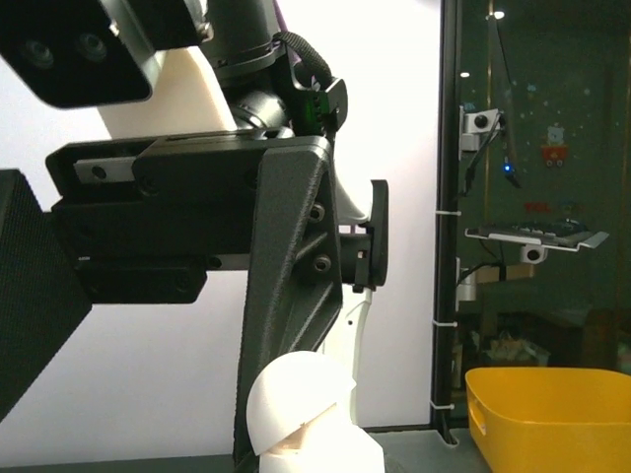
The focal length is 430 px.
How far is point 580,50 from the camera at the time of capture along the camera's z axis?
2436 mm

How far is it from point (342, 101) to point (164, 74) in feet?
0.536

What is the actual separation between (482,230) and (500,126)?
19.7 centimetres

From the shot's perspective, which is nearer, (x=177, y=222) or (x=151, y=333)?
(x=177, y=222)

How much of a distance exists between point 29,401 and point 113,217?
0.770 metres

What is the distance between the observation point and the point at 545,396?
0.782 meters

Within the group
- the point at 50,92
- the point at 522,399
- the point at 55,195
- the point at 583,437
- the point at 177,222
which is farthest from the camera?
the point at 522,399

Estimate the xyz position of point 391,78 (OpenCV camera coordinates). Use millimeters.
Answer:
(137, -284, 769)

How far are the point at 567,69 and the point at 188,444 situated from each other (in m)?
2.712

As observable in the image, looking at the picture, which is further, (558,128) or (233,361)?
(558,128)

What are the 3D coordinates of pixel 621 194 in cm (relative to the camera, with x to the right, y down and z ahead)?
(182.1, -24.9, 250.7)

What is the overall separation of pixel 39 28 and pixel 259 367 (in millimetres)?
117

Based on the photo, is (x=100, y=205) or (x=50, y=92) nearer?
(x=50, y=92)

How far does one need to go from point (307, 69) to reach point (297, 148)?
0.152 m

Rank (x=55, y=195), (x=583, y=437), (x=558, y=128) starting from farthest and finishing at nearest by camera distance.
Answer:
1. (x=558, y=128)
2. (x=55, y=195)
3. (x=583, y=437)

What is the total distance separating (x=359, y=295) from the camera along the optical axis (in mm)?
490

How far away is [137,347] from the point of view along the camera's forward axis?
759 mm

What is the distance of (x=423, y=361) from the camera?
81.4 centimetres

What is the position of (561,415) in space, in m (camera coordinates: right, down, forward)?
(0.455, 0.331, 0.777)

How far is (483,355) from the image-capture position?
2.602 m

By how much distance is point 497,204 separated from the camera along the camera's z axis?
247.5 centimetres

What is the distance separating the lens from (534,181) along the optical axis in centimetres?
246.7

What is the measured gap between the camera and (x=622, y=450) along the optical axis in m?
0.591
